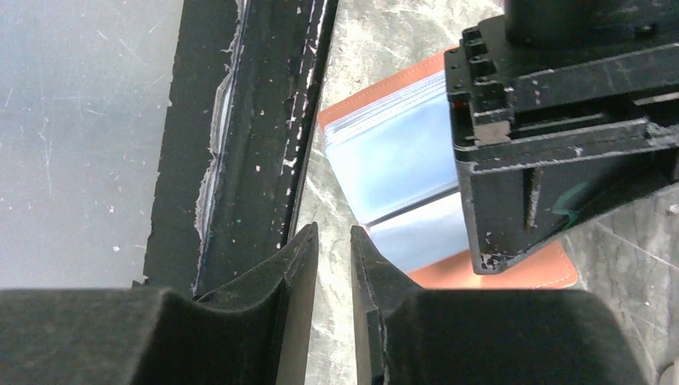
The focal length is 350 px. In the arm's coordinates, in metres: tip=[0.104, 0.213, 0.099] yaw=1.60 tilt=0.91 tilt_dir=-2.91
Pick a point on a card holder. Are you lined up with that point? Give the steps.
Card holder: at (387, 130)
Where the gripper would land if it went straight down: (367, 221)
Offset right in the image ~ 0.015 m
Offset up in the image ~ 0.056 m
Image right, in the arm's axes = (cos(yaw), sin(yaw)) = (cos(1.60), sin(1.60)) = (-0.029, 1.000)
Image up, in the arm's axes = (-sin(yaw), cos(yaw)) = (-1.000, -0.029)
Move = offset right * image right + offset up * image up = 0.015 * (-0.029, 1.000) + 0.056 * (-1.000, -0.029) = (-0.056, 0.013) m
Target = tip + move = (0.104, 0.213) + (-0.056, 0.013) = (0.048, 0.226) m
Distance to move = sqrt((-0.056)**2 + 0.013**2) = 0.057 m
Lined up (within 0.02 m)? 0.057 >= 0.02, so no
